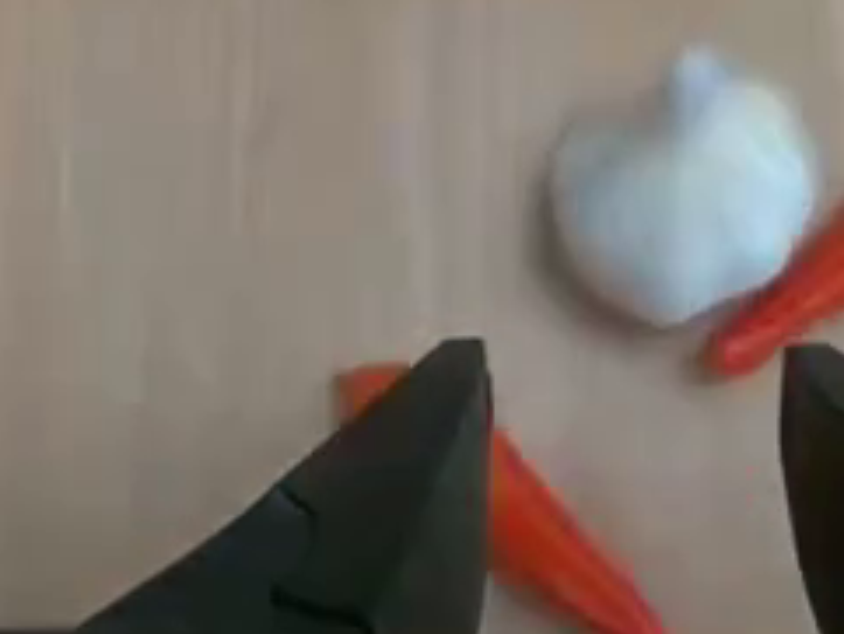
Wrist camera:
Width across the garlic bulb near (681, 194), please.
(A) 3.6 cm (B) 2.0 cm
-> (A) 3.6 cm
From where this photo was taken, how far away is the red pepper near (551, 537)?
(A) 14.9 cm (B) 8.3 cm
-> (A) 14.9 cm
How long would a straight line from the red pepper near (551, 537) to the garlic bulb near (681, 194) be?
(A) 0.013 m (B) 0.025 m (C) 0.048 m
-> (C) 0.048 m
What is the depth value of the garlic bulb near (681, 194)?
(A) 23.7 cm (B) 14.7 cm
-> (B) 14.7 cm
